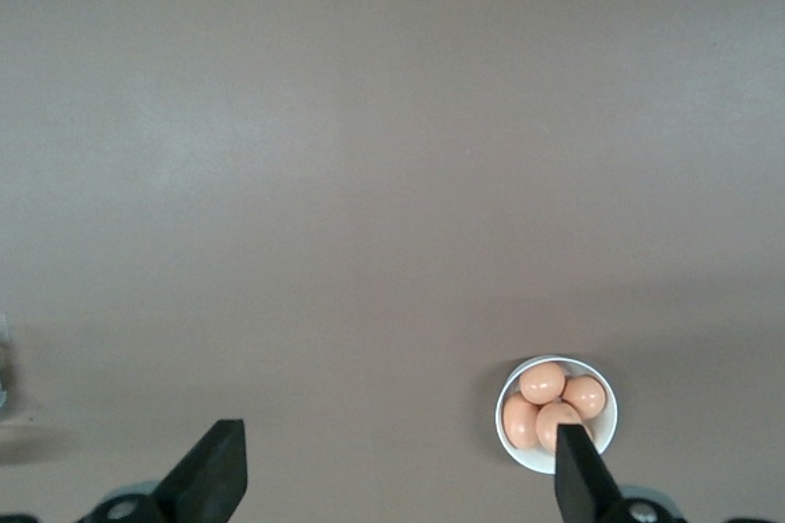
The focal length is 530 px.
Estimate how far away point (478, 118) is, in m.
0.53
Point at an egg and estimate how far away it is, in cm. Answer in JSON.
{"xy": [541, 383], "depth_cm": 50.4}
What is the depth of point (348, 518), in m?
0.57
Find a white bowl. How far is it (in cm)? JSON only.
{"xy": [538, 459], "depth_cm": 51.7}
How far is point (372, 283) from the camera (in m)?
0.55
